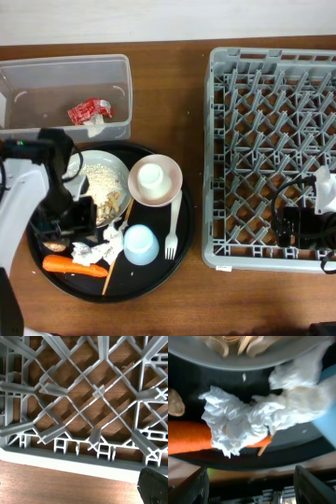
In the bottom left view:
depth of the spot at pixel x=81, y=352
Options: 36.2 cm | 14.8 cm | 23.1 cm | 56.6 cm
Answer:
23.1 cm
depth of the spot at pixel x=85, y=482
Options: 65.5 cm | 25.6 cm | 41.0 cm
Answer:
25.6 cm
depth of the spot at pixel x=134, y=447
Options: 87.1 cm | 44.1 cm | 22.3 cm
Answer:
22.3 cm
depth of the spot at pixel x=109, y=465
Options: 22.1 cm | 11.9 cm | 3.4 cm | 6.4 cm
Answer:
22.1 cm
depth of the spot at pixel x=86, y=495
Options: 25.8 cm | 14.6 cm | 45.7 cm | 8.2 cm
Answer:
25.8 cm
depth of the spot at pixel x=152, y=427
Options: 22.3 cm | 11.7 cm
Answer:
22.3 cm
